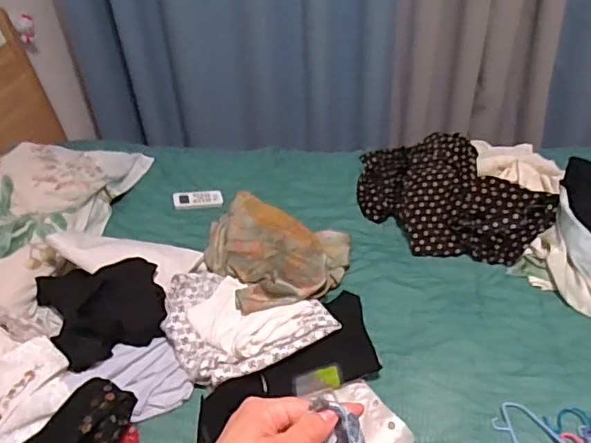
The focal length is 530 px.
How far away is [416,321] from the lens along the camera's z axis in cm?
111.7

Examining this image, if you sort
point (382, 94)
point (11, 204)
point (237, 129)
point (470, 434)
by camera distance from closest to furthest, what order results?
point (470, 434)
point (11, 204)
point (382, 94)
point (237, 129)

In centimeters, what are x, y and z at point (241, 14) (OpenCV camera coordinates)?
(-19.8, -76.4, 194.7)

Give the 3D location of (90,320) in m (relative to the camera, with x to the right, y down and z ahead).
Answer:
(-0.401, 0.193, 1.033)

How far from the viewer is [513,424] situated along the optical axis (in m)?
0.90

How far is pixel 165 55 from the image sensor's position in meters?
2.09

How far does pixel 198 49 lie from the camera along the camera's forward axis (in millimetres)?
2074

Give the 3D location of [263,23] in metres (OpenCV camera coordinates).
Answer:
(-0.119, -0.734, 1.961)

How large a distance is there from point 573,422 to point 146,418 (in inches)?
29.07

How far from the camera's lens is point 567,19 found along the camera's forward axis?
72.45 inches

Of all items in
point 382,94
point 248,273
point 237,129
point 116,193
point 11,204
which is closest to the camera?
point 248,273

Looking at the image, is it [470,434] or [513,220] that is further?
[513,220]

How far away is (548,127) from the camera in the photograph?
6.584 ft

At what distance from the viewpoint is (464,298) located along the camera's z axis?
1.16m

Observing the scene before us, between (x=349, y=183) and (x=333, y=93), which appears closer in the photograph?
(x=349, y=183)

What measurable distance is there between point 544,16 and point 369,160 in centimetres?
80.9

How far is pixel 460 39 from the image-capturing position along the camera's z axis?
1.79 metres

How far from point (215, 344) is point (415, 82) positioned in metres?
1.31

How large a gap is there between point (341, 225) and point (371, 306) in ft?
0.95

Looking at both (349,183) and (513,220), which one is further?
(349,183)

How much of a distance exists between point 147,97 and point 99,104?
0.20 m

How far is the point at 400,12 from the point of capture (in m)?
1.81

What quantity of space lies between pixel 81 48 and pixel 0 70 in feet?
1.53
